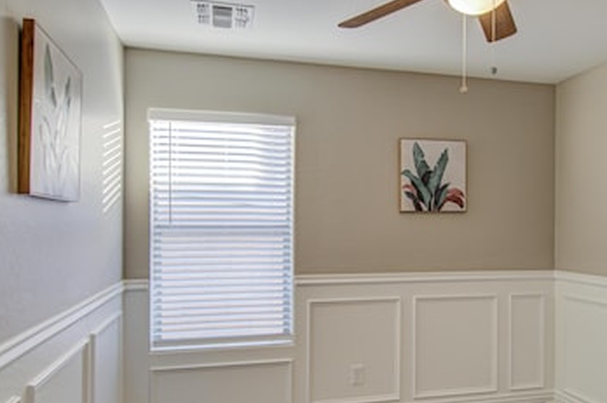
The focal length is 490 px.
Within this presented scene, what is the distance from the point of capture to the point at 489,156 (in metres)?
3.69

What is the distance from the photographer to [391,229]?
352 cm

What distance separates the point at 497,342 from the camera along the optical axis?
11.7 ft

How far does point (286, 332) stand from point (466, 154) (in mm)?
1876

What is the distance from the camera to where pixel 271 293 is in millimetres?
3386

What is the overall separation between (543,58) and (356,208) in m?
1.62

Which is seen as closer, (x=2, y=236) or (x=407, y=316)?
(x=2, y=236)

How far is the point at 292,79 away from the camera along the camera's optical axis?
3488 millimetres

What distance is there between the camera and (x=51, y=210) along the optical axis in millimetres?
1883

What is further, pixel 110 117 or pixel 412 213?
pixel 412 213

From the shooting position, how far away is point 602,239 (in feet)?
10.6

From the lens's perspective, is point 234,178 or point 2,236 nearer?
point 2,236

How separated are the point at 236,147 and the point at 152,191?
0.60m

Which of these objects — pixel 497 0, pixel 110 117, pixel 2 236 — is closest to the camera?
pixel 2 236

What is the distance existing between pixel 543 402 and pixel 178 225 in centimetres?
304

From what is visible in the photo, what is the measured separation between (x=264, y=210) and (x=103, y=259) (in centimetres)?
107

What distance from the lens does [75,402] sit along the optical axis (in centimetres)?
217

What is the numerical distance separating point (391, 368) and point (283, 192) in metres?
1.49

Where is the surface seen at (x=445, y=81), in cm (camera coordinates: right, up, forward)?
(109, 90, 368)

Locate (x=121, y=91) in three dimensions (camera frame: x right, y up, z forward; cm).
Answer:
(-110, 66, 324)

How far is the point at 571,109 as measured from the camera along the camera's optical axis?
362 cm

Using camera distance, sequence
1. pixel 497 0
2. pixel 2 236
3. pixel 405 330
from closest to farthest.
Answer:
pixel 2 236 < pixel 497 0 < pixel 405 330

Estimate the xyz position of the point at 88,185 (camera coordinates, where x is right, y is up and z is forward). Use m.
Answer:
(-0.98, 0.06, 2.43)
